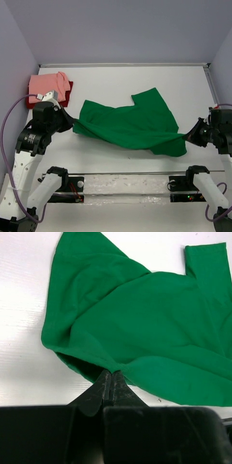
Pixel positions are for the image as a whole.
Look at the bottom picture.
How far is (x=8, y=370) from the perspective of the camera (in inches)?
12.15

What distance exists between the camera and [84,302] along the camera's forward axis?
35.5 centimetres

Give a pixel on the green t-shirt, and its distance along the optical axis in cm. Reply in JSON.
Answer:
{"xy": [158, 328], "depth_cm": 42.6}

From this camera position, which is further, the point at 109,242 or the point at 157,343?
the point at 157,343

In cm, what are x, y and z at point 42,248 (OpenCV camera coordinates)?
(-12.7, -17.1, 32.8)

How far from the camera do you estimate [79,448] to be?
4.7 cm

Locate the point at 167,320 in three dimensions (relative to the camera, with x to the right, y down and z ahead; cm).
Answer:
(12.1, -6.5, 43.8)

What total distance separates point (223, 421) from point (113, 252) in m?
0.558

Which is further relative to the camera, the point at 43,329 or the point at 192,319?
the point at 192,319

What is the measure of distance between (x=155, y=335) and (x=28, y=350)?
25.8cm

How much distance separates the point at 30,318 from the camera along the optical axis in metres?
0.323

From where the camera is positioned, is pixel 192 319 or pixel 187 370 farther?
pixel 192 319

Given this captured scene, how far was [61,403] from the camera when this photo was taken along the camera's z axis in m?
0.346

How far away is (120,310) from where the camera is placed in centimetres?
38.5

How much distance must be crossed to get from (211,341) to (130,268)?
286mm

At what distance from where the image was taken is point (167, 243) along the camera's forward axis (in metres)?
0.442

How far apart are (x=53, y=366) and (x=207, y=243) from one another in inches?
19.80

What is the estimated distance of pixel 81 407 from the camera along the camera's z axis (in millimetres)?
74
